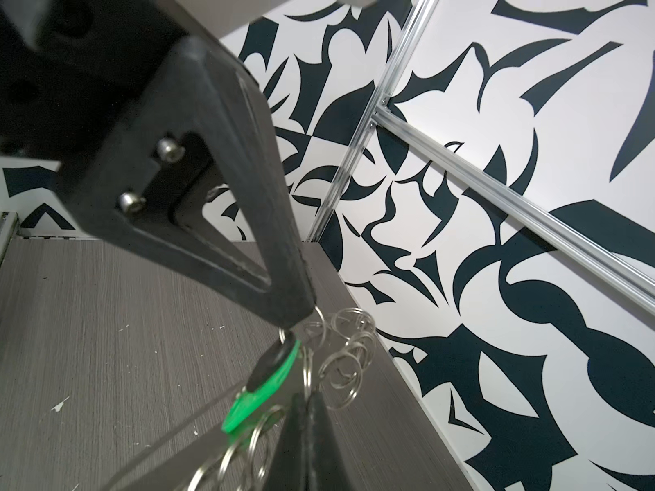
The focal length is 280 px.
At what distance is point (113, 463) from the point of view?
0.321 metres

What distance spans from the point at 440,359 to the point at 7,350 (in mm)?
753

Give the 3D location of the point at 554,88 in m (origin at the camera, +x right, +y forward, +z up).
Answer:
(0.366, 0.479, 0.238)

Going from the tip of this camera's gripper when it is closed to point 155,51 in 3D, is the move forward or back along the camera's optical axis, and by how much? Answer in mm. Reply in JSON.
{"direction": "back", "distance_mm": 27}

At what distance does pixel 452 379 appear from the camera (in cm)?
59.9

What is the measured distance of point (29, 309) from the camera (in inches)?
15.68

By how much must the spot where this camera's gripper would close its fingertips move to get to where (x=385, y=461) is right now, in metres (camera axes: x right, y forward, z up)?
(0.106, 0.387, -0.300)

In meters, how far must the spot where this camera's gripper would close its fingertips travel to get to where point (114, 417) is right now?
0.421

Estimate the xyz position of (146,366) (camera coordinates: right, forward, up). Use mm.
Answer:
(-290, 416, -182)

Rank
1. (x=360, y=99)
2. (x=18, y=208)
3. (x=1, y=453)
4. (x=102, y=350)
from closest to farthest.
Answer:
(x=1, y=453) → (x=102, y=350) → (x=18, y=208) → (x=360, y=99)

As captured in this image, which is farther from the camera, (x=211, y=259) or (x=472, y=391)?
(x=472, y=391)

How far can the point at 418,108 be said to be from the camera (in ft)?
2.210

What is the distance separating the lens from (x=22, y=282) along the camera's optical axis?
1.379 feet

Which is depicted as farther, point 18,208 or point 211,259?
point 18,208

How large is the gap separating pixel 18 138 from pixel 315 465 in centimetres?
10.8

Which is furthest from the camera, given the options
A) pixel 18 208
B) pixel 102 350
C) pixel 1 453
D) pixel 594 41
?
pixel 18 208

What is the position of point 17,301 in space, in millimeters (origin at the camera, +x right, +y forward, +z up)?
(-493, 398, -83)

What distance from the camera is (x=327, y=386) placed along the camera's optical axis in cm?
53.2

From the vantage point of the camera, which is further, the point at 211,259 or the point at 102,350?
the point at 102,350

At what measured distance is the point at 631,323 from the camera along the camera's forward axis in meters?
0.413

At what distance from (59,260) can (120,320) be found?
17.5cm

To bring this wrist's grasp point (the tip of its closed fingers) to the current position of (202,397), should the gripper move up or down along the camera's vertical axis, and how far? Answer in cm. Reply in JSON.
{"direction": "down", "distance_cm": 17.5}

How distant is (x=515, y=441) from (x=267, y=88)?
804 millimetres

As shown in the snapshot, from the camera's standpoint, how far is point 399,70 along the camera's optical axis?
70.5 cm

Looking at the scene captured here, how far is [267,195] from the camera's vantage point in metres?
0.085

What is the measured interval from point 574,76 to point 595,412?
1.570 feet

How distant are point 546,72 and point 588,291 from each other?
1.103ft
